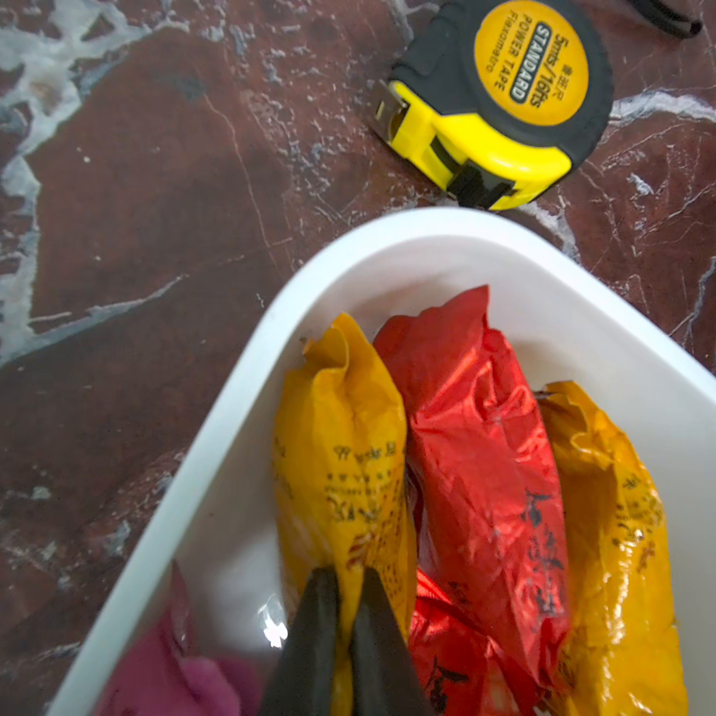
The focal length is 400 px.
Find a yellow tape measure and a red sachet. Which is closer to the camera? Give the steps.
Yellow tape measure: at (495, 98), depth ≈ 12.8 cm
Red sachet: at (480, 456), depth ≈ 10.0 cm
Depths: 10.0 < 12.8
Closer to the camera: red sachet
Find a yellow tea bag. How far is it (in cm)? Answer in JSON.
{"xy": [340, 421], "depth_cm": 8.2}
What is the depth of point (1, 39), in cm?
12.0
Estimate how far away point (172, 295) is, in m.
0.131
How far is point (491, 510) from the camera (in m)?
0.098
